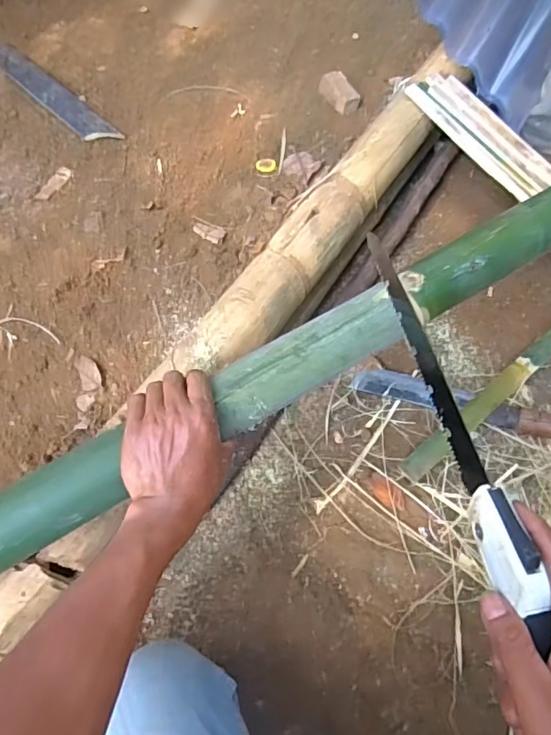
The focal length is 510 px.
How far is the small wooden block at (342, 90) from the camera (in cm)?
80.1
